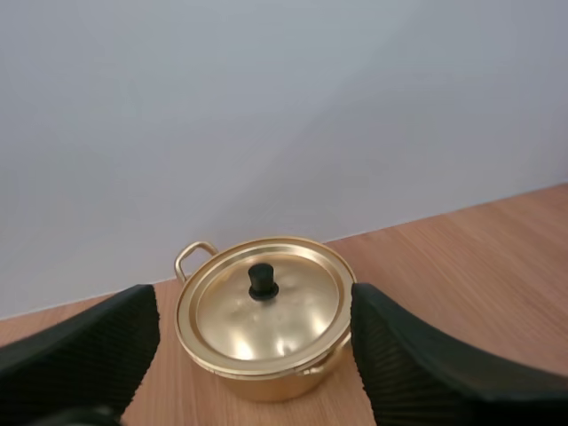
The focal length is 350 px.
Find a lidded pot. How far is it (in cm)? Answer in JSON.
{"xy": [266, 383], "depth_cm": 27.1}
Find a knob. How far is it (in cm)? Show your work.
Location: (260, 279)
Edge pixels: (262, 262), (264, 300)
Size in pixels = sqrt((264 - 262)^2 + (300 - 262)^2) = 38 px
Physical size ≈ 3.3 cm
Distance = focal length * physical size / size in pixels = 350 * 3.3 / 38 = 30.4 cm
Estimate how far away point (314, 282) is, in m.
0.327
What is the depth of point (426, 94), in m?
0.423
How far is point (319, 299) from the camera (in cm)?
30.8
